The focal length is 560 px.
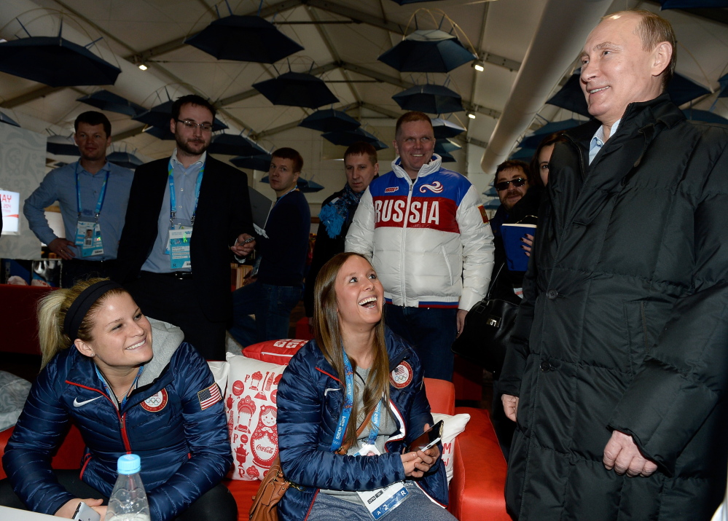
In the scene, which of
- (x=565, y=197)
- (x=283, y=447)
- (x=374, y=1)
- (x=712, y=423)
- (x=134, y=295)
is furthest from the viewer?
(x=374, y=1)

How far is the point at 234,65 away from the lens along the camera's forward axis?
13.1 meters

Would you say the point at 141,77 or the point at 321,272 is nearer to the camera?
the point at 321,272

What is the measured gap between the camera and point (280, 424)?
1.61 meters

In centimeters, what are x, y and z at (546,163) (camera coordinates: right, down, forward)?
(83, -44, 254)

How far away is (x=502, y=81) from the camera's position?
11.9 m

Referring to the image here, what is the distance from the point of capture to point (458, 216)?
249 cm

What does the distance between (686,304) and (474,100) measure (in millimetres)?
14205

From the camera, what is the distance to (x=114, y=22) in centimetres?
1041

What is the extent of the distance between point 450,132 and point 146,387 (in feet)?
28.6

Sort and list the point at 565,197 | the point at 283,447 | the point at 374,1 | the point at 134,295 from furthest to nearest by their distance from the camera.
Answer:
1. the point at 374,1
2. the point at 134,295
3. the point at 283,447
4. the point at 565,197

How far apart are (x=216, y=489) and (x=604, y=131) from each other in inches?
57.9

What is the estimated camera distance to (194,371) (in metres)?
1.71

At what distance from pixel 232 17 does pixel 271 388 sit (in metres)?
4.86

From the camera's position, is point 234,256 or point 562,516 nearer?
point 562,516

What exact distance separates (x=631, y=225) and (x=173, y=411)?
1.37m

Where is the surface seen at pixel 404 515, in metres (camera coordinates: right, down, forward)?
(0.12, 0.72, 1.56)

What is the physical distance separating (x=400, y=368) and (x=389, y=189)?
104cm

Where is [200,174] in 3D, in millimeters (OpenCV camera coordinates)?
(-768, -405, 2611)

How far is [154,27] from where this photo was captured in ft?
35.2

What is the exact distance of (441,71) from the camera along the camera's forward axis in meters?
6.57

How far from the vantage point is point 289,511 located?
1.58 m
